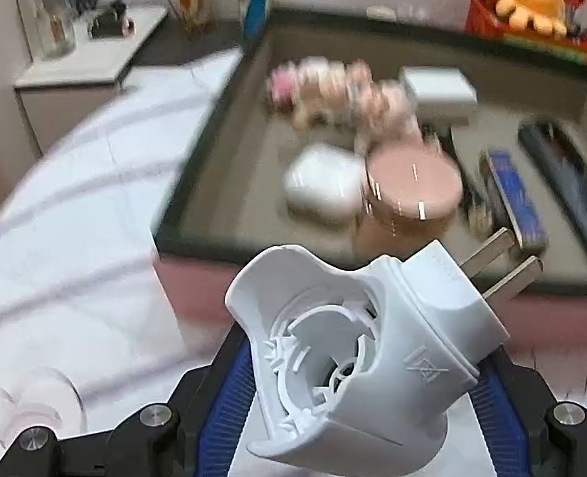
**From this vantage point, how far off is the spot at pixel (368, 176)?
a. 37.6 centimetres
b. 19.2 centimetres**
b. 19.2 centimetres

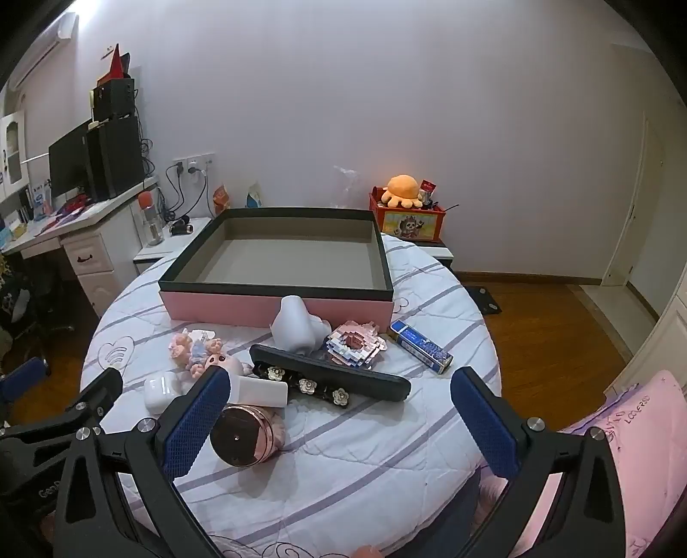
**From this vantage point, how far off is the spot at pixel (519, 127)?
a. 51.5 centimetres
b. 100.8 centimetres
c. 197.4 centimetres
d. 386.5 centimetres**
b. 100.8 centimetres

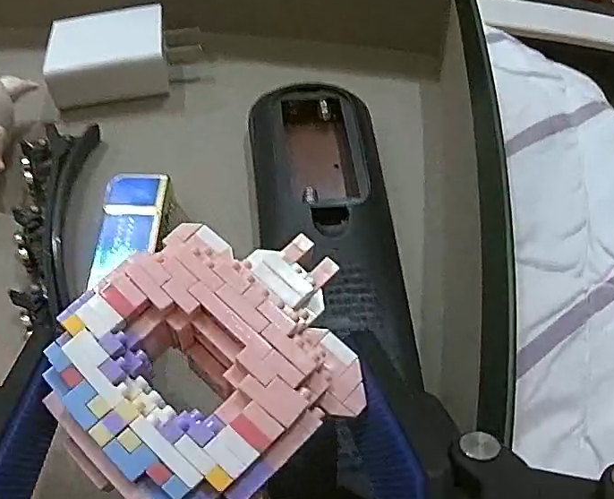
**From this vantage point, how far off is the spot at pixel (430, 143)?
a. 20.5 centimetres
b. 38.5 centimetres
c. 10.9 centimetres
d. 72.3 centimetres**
a. 20.5 centimetres

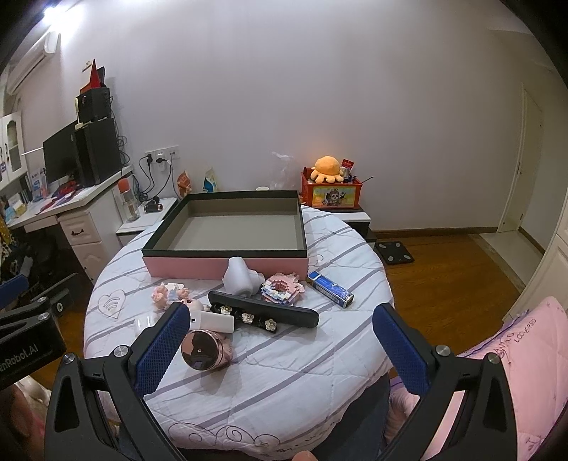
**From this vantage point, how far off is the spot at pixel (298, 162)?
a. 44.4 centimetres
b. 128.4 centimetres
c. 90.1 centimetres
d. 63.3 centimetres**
b. 128.4 centimetres

